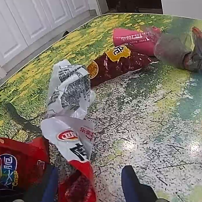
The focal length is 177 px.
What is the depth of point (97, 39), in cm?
31.7
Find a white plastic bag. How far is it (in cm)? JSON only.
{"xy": [69, 92], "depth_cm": 16.6}
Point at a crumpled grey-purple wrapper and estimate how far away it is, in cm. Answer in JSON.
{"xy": [196, 51], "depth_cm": 16.2}
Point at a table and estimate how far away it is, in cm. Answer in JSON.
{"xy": [164, 103], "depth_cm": 16.7}
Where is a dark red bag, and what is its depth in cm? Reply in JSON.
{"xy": [118, 66], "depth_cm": 20.0}
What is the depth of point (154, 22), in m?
0.31
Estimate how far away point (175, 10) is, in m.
1.10
